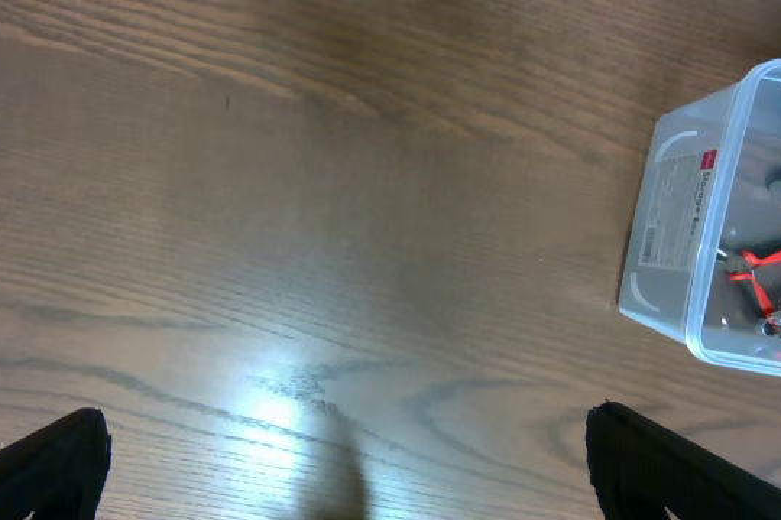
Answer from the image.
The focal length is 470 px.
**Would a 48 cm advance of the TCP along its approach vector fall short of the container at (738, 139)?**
no

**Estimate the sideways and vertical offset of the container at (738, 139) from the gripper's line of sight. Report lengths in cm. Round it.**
23 right / 2 up

